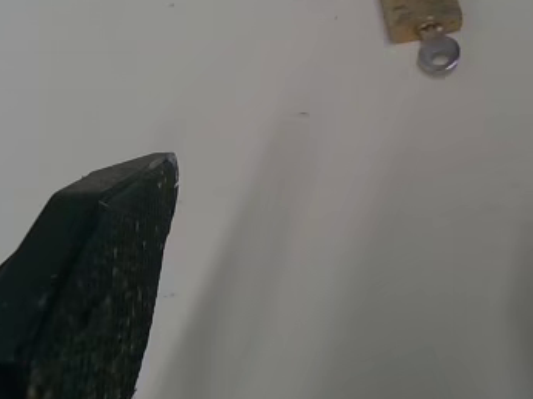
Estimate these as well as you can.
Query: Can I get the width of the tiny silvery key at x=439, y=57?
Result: 1.3 cm
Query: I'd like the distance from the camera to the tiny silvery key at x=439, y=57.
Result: 18.2 cm
